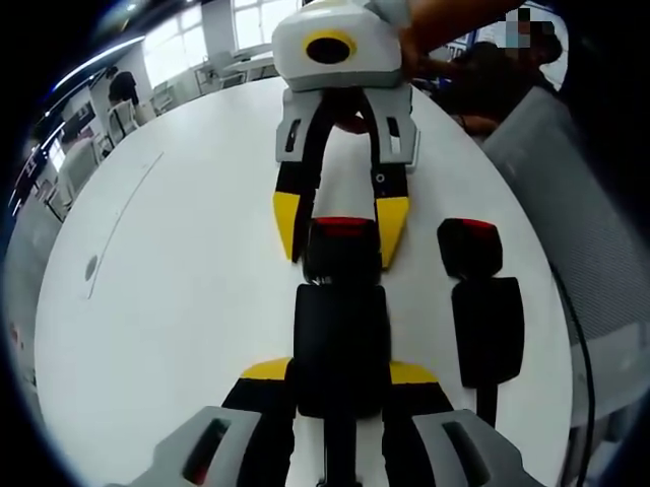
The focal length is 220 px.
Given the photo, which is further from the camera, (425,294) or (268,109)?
(268,109)

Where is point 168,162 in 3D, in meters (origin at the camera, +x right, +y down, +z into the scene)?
(-0.284, -0.164, 0.253)

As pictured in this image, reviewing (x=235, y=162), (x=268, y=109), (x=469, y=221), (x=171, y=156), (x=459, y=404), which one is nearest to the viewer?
(x=459, y=404)

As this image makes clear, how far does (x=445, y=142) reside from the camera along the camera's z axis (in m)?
0.255

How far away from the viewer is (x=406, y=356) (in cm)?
12.6

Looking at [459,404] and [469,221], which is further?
[469,221]

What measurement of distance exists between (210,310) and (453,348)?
0.180m

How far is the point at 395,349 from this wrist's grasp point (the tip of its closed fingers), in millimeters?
38

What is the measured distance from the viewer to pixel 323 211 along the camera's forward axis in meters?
0.184

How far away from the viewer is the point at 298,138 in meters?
0.128

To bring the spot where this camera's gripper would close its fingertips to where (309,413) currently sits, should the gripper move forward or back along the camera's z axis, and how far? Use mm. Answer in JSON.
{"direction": "back", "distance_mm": 30}

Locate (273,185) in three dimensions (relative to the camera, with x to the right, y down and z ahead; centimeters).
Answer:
(-6.3, -7.6, 20.3)

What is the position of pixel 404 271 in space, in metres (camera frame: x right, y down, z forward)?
(0.052, 0.009, 0.156)

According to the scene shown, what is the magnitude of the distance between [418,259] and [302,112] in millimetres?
141

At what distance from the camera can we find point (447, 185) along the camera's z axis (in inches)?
8.08

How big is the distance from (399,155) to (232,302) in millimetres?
155

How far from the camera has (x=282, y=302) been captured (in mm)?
145

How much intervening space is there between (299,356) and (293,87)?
169 mm

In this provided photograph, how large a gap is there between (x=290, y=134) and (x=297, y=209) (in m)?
0.056

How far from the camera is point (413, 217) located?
0.181 meters

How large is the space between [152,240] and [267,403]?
0.222 m

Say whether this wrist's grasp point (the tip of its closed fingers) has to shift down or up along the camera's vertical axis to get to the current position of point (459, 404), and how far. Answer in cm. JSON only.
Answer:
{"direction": "down", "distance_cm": 4.2}

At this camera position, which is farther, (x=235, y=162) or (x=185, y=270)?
(x=235, y=162)

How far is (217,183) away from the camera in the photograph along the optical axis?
0.689 ft

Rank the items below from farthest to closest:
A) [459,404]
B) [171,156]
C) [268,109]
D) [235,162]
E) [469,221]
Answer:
[268,109] > [171,156] > [235,162] > [469,221] > [459,404]

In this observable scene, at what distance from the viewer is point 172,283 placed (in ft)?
0.493

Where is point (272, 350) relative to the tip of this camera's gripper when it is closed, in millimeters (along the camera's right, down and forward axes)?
(-45, 2, 13)
